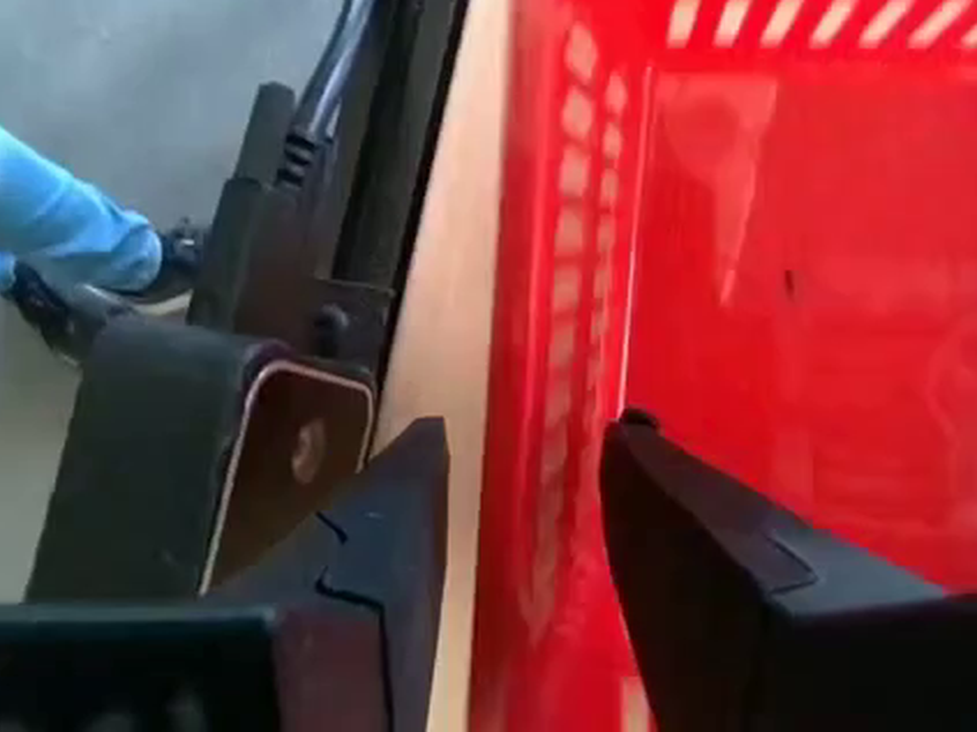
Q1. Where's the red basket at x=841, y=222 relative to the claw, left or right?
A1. right

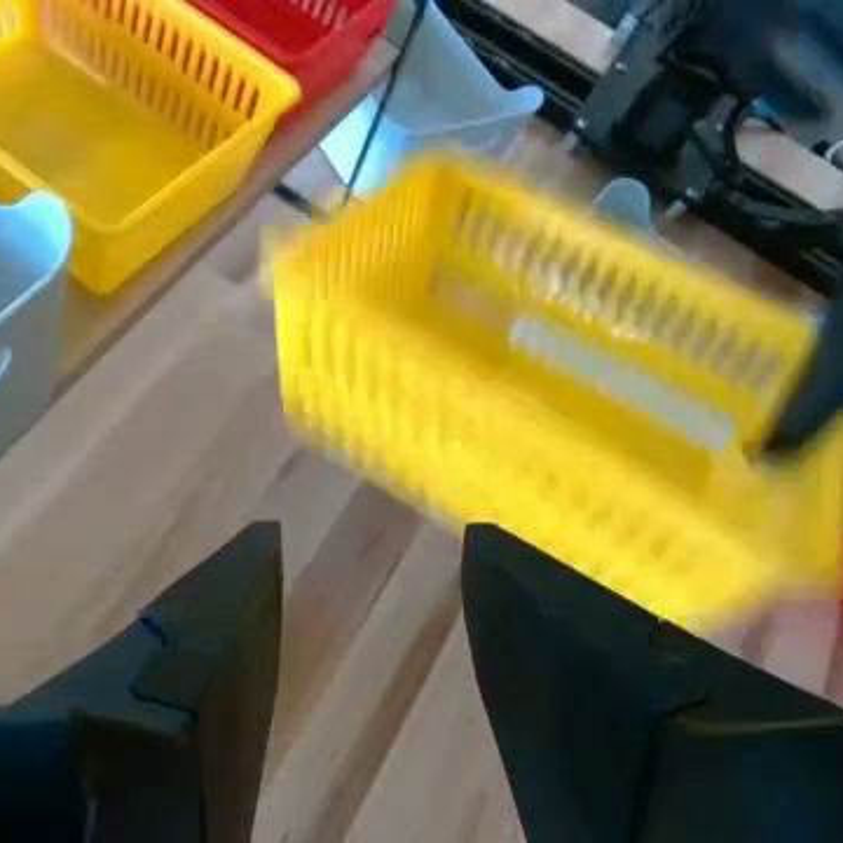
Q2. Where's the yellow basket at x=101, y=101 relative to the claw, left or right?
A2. left

